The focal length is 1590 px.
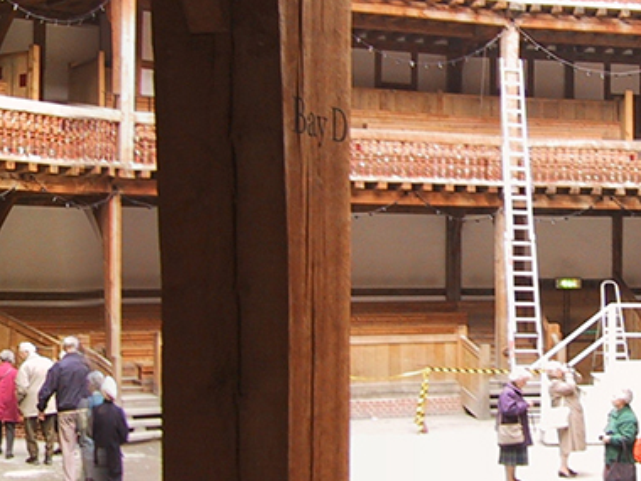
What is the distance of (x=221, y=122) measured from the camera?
293cm

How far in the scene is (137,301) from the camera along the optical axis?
25504 millimetres

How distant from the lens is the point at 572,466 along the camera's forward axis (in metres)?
15.4

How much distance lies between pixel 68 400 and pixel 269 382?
1195 centimetres

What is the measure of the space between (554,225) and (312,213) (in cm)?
2444

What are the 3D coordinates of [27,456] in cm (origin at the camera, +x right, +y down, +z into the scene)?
(-281, 216, 1687)

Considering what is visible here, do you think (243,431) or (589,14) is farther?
(589,14)

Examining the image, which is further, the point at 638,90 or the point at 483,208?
the point at 638,90

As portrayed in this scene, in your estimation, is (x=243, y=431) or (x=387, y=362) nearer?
(x=243, y=431)

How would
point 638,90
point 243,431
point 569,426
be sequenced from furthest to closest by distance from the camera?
point 638,90
point 569,426
point 243,431

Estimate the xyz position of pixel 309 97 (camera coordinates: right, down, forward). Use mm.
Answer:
(-10, -262, 2971)

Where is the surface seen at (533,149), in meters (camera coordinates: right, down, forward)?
(3.12, -1.33, 23.10)

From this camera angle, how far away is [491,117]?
26753 millimetres

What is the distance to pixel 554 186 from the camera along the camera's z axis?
22.9 m

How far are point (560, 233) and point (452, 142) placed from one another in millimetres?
5236

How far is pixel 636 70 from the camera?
26470mm

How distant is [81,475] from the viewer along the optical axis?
14382mm

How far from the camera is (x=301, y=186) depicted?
294 centimetres

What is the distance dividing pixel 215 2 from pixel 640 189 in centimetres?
2068

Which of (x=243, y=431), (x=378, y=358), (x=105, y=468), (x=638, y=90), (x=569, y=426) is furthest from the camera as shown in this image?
(x=638, y=90)

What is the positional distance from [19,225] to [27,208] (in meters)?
0.33

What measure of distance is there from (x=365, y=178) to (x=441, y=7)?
2671mm

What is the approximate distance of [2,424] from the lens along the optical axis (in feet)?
56.1
